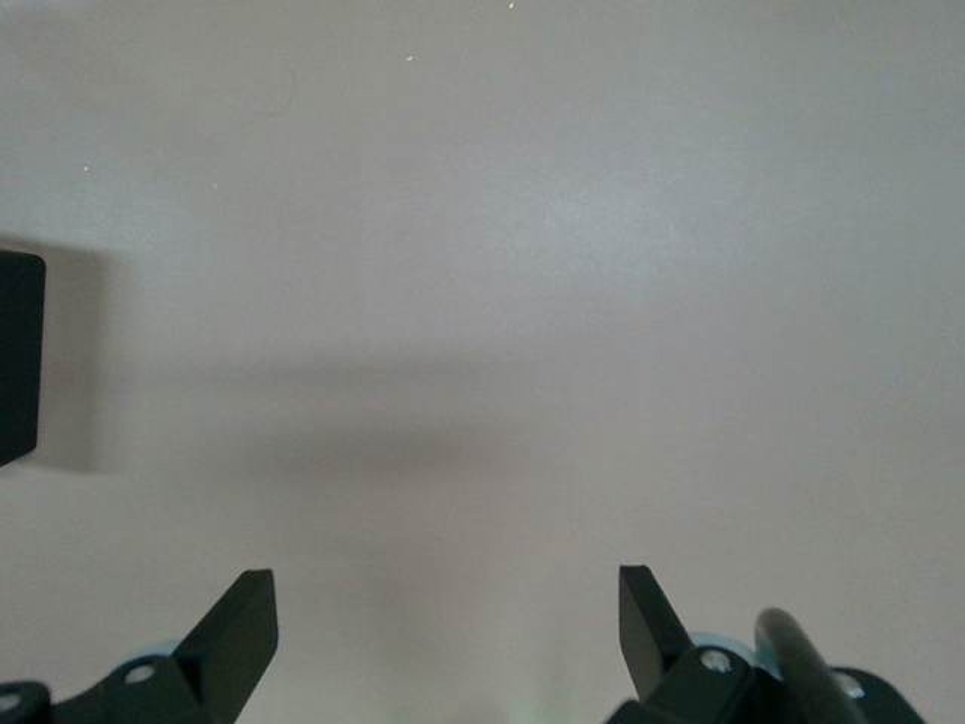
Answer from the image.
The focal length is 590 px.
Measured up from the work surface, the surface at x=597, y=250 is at 0.0 cm.
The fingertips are 46.2 cm off the work surface.
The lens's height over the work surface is 61.6 cm.
